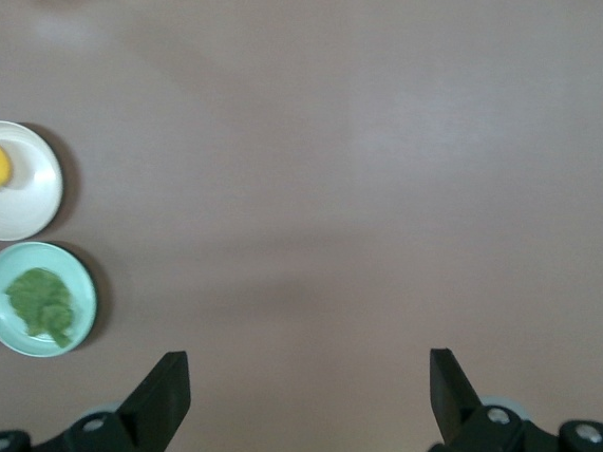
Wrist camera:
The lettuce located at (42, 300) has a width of 8.9 cm.
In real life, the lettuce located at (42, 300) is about 14.1 cm long.
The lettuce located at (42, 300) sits 67.6 cm from the camera.
